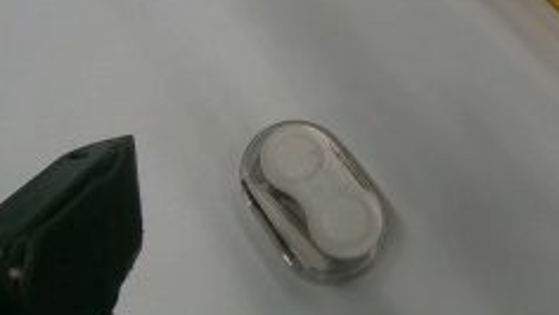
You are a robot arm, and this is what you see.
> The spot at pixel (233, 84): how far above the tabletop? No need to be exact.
Its height is 0 centimeters.
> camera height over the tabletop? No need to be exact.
The camera is at 20 centimeters.
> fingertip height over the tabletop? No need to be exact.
The tips are 9 centimeters up.
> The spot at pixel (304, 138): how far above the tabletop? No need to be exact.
It's 2 centimeters up.
